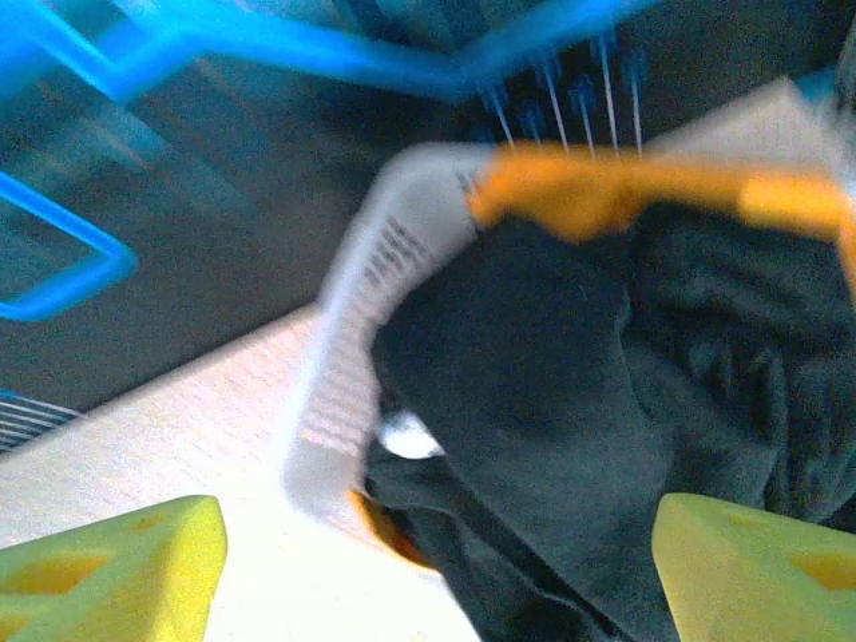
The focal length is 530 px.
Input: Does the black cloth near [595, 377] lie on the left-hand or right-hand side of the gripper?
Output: Right
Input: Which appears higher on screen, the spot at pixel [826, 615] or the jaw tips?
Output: The jaw tips
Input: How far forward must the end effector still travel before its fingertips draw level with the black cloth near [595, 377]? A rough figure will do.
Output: About 8 centimeters
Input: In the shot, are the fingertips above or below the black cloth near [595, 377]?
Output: Below
